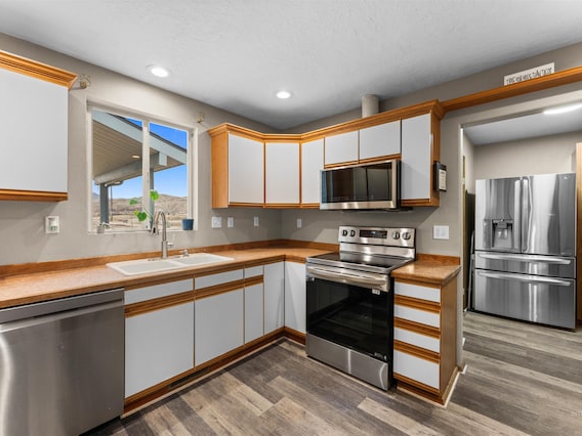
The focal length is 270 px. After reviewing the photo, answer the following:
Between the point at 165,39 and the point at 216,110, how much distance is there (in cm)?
118

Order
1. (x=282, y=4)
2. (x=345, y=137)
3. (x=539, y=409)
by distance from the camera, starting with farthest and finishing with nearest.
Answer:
(x=345, y=137)
(x=539, y=409)
(x=282, y=4)

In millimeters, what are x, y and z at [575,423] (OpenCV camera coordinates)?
(1827, 1320, 1732)

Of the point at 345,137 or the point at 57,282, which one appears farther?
the point at 345,137

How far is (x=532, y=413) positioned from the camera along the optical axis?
71.4 inches

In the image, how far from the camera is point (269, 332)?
2750 mm

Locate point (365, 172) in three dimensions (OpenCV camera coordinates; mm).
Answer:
(695, -426, 2534)

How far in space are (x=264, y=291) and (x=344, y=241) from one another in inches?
41.6

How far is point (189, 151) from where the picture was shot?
9.56 feet

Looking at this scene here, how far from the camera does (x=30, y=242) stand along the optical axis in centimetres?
193

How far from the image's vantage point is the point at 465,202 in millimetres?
4034

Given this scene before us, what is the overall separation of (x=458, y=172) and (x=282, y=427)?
7.85ft

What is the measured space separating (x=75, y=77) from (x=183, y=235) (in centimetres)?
151

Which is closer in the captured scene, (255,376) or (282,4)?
(282,4)

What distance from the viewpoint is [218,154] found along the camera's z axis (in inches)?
116

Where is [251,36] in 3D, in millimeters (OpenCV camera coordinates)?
(-267, -1231, 1842)

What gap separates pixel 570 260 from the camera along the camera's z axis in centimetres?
314

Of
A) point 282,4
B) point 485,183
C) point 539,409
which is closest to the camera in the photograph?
point 282,4

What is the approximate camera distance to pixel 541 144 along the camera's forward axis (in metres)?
3.91

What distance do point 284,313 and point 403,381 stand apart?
1.27 metres

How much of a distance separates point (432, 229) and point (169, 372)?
2.47m

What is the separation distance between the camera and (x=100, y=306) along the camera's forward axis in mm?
1643

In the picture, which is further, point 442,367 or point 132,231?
point 132,231
